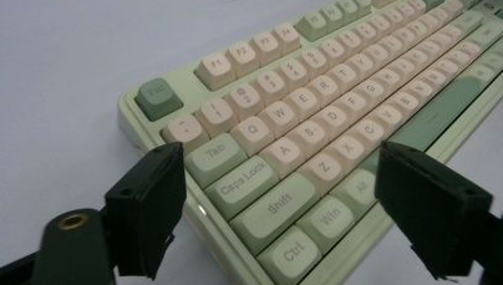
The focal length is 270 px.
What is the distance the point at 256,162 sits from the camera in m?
0.130

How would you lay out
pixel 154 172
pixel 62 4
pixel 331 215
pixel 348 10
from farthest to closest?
pixel 62 4 → pixel 348 10 → pixel 331 215 → pixel 154 172

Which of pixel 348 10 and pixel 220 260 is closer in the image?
pixel 220 260

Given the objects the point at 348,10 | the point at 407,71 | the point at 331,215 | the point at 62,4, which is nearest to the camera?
the point at 331,215

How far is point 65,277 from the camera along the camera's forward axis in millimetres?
47

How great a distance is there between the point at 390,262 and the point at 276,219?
69mm

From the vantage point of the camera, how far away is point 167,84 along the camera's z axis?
142 mm

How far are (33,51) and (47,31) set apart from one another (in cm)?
2.6

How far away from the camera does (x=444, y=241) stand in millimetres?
65

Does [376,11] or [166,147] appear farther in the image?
[376,11]

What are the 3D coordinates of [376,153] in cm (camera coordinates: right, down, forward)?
(6.6, 0.6, 14.3)

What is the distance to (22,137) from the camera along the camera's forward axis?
0.161 metres

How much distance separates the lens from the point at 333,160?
135mm

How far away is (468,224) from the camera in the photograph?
0.061 m

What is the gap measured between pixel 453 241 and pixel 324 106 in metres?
0.108

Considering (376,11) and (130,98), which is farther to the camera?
(376,11)

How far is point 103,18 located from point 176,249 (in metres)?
0.214

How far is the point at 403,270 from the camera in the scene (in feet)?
0.443

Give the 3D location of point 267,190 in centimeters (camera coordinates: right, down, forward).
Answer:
(0.7, 2.3, 12.6)

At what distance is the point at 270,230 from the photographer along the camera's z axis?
0.113 meters

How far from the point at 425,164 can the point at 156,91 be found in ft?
0.398

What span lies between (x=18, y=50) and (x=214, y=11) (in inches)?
6.33

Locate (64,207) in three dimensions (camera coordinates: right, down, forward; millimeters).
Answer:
(-97, 34, 140)
